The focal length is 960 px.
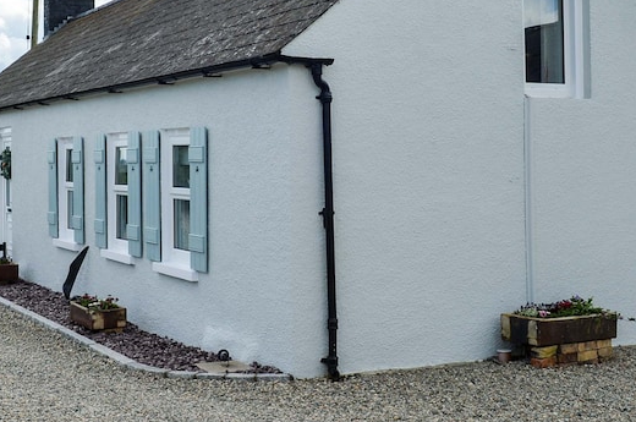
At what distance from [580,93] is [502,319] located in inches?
105

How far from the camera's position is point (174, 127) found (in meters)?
10.8

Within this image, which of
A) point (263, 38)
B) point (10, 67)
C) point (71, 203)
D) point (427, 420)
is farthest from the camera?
point (10, 67)

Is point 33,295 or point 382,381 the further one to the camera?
point 33,295

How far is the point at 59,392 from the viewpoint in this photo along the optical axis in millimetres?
8618

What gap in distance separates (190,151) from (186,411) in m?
3.18

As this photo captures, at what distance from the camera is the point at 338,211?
898 centimetres

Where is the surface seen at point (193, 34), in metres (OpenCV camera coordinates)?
(-1.54, -2.18, 11.75)

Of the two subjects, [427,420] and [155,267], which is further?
[155,267]

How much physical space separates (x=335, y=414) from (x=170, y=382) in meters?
1.95

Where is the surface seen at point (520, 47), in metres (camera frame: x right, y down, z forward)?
(2.09, -1.70, 9.88)

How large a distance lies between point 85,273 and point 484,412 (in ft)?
24.2

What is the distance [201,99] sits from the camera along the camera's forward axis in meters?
10.2

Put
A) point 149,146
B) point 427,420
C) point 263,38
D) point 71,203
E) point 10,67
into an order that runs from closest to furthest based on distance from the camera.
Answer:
1. point 427,420
2. point 263,38
3. point 149,146
4. point 71,203
5. point 10,67

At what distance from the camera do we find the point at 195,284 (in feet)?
34.4

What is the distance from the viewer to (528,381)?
8.96m

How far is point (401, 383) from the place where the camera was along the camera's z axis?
8819mm

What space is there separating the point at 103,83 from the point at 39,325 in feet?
10.6

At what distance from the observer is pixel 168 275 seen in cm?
1099

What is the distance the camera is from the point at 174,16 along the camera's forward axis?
551 inches

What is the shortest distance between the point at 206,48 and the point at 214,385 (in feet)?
12.6

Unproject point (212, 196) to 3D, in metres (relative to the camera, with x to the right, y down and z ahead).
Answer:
(-1.11, -0.16, 10.03)

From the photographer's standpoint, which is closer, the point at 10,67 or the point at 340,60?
the point at 340,60
